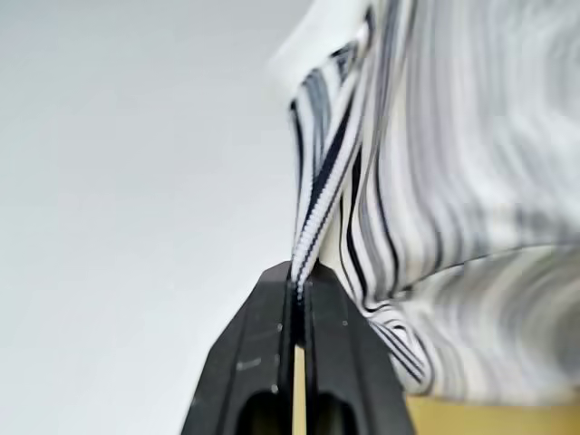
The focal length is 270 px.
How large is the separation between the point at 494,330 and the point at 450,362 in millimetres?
43

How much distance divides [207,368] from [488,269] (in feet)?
0.785

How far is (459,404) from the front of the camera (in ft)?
0.678

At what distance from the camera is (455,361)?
0.216m

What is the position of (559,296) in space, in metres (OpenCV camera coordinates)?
(0.200, 0.045, 0.206)

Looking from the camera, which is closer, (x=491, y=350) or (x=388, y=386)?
(x=388, y=386)

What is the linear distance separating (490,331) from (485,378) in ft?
0.117

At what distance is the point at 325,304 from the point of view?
0.069 meters

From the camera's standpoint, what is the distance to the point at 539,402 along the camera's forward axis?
0.643 feet

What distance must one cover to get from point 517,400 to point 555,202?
0.156m

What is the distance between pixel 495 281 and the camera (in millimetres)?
220

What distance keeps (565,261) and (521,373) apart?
9.2 centimetres

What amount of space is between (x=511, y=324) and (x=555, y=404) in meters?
0.061

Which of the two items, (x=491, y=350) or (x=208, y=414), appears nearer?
(x=208, y=414)

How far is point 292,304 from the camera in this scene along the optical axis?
0.074 metres

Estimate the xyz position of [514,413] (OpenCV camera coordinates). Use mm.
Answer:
(159, 128, 197)

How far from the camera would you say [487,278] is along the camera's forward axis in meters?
0.221

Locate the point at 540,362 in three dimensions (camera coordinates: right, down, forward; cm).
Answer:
(18.4, 9.4, 20.4)

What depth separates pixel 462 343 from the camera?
0.219m

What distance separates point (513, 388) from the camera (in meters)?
0.202
